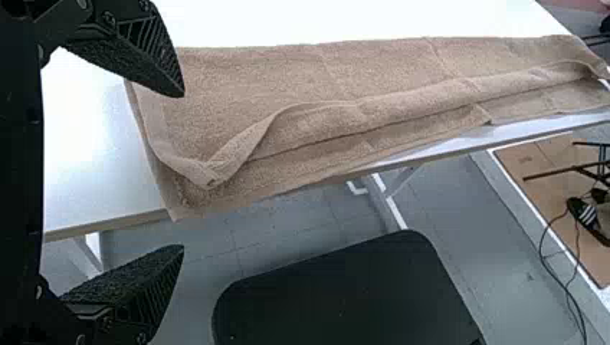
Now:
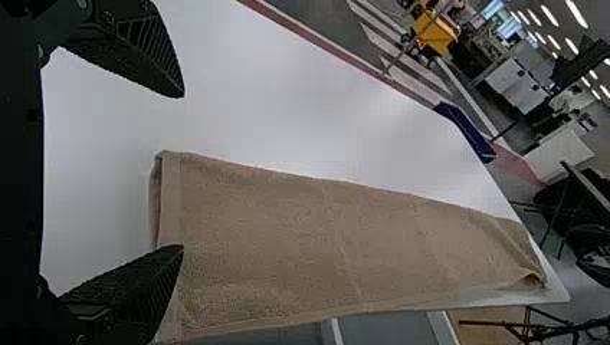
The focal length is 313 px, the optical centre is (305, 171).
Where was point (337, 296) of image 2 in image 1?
[357, 151]
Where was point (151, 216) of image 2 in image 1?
[134, 116]
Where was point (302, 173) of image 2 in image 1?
[293, 42]
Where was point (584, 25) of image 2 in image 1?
out of view
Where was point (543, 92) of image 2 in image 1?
out of view
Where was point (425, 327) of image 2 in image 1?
[487, 191]
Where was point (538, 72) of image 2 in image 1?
out of view
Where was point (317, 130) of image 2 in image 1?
out of view
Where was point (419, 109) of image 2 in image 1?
out of view
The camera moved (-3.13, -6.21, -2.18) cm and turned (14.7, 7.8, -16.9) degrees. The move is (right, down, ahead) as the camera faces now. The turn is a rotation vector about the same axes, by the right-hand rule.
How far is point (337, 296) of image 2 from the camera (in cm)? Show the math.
In image 1: (357, 151)
Lens distortion: small
Corrected for the turn = (357, 151) rotated by (-14.7, -7.8, 16.9) degrees = (307, 241)
Shift in y = 241 − 296 = -55 px
Pixels from centre = 241 − 171 = 70 px
Depth = (focal length × move down − pixels from centre × move ahead) / shift = (313 × (-6.21) − 70 × (-2.18)) / (-55) = (-1943.73 − (-152.6)) / (-55) = -1791.13 / (-55) = 32.6 cm
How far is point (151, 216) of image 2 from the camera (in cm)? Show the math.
In image 1: (134, 116)
Lens distortion: small
Corrected for the turn = (134, 116) rotated by (-14.7, -7.8, 16.9) degrees = (95, 139)
Shift in y = 139 − 216 = -77 px
Pixels from centre = 139 − 171 = -32 px
Depth = (focal length × move down − pixels from centre × move ahead) / shift = (313 × (-6.21) − (-32) × (-2.18)) / (-77) = (-1943.73 − 69.76) / (-77) = -2013.49 / (-77) = 26.1 cm
